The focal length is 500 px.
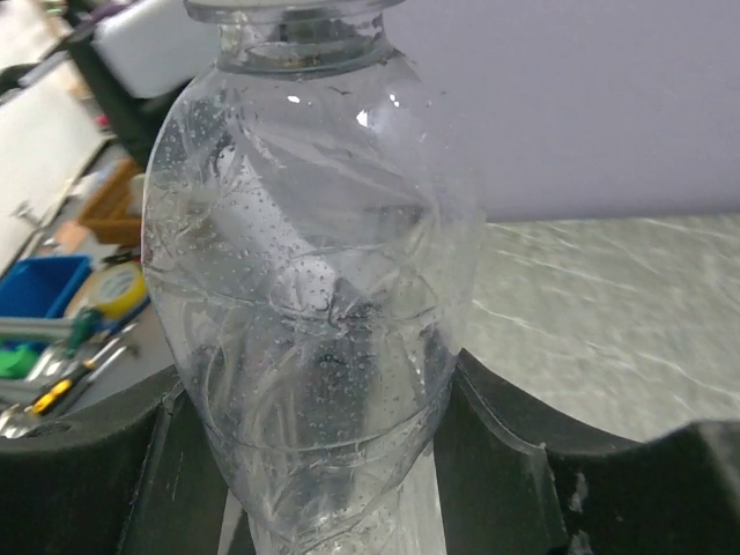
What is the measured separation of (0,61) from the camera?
2482mm

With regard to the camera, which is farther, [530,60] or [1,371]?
[1,371]

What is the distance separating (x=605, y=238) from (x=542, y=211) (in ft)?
0.346

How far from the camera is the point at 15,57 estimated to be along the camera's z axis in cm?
255.4

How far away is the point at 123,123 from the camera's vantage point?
377 millimetres

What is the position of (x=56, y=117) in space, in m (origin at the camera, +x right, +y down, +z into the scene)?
(-1.785, -0.910, 2.771)

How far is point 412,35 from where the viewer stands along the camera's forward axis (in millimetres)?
617

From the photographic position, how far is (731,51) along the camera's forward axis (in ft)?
1.842

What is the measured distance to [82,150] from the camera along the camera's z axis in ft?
9.693

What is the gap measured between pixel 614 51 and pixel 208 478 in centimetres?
65.0

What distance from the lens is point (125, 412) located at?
3.28 inches

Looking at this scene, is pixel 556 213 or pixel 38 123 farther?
pixel 38 123

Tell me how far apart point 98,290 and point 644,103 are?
2.869ft

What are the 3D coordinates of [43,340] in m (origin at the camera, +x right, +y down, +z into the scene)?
(-0.561, 0.108, 0.839)

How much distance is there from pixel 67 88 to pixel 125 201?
8.089 feet

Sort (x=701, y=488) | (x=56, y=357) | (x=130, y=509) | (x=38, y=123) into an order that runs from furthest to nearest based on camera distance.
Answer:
(x=38, y=123), (x=56, y=357), (x=130, y=509), (x=701, y=488)

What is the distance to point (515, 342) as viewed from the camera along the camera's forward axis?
2.077 feet

